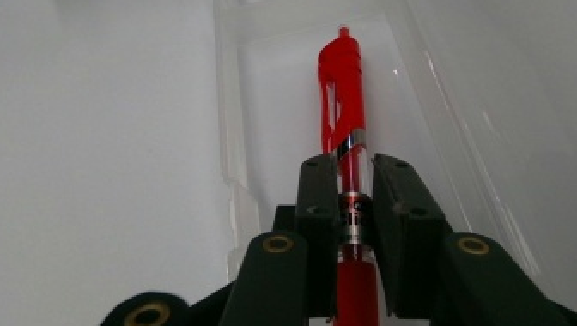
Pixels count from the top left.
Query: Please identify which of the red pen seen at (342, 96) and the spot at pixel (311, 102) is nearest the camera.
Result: the red pen seen at (342, 96)
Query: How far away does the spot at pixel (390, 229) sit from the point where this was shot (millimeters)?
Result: 73 millimeters
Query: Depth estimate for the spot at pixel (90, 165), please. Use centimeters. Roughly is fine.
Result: 15 centimeters
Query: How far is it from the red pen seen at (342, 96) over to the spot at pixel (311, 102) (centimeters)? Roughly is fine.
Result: 4 centimeters
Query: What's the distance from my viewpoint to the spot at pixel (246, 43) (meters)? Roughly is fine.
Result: 0.16 meters
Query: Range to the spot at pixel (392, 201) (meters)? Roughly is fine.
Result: 0.07 meters
